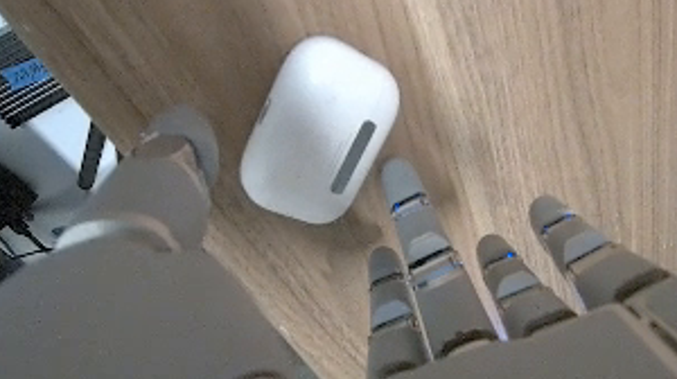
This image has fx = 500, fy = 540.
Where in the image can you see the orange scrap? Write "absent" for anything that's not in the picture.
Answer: absent
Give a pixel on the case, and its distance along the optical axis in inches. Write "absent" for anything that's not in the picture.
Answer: <319, 129>, 6.6 in
